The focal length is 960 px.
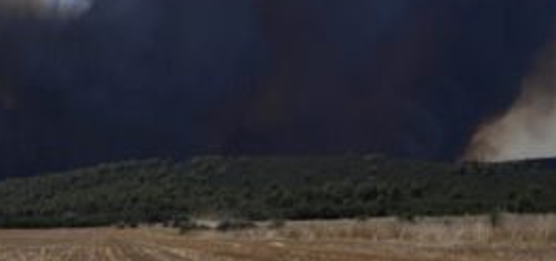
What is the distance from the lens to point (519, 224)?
140 feet

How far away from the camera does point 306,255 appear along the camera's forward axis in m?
32.3

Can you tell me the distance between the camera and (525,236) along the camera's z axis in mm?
40017

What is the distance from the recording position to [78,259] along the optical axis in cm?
3051

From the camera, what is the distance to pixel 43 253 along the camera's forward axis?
36.7 metres

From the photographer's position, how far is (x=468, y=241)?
137 feet

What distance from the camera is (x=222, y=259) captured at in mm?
29357

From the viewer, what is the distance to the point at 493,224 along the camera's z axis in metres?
44.7

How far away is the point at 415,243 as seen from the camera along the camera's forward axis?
4395cm
